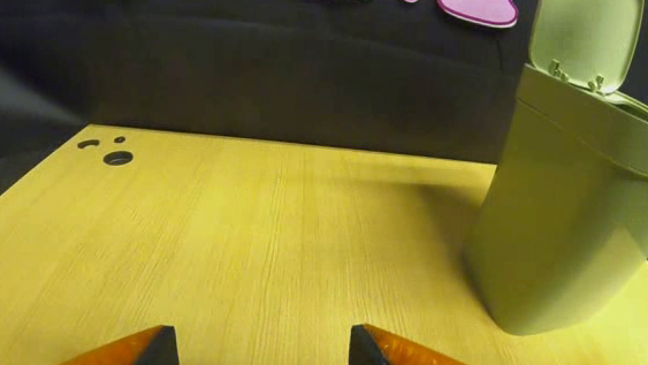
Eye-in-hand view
- Distance of the spot at (25, 302) from the lens?
- 28.1 centimeters
- Depth to the spot at (448, 31), please.
- 53.2 centimeters
- how far away is the spot at (25, 302) from the spot at (37, 196)
- 23.4 centimeters
